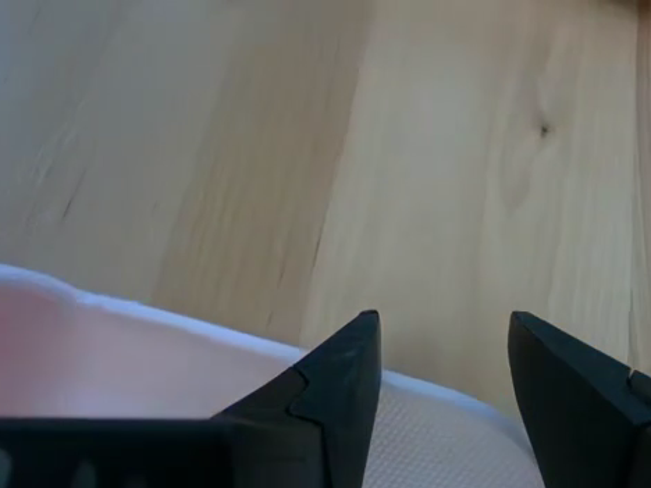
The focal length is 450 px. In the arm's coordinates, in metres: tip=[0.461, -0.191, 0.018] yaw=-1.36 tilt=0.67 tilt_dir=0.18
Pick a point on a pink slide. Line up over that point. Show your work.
Pink slide: pixel (59, 352)
Where the gripper would land: (426, 345)
Gap right in the picture ≈ -0.106 m
Gap up in the picture ≈ -0.002 m
Picture right, in the arm's axes = (cos(yaw), sin(yaw)) = (cos(-1.36), sin(-1.36)) = (0.209, -0.978)
Picture up, in the arm's axes = (-sin(yaw), cos(yaw)) = (0.978, 0.209)
Move = gap right × picture right + gap up × picture up = -0.106 × (0.209, -0.978) + (-0.002) × (0.978, 0.209) = (-0.024, 0.103) m
New position = tip + move = (0.461, -0.191) + (-0.024, 0.103) = (0.437, -0.088) m
Length of the move = √((-0.024)² + 0.103²) = 0.106 m
Lined up already (within 0.02 m)? 0.106 ≥ 0.02, so no
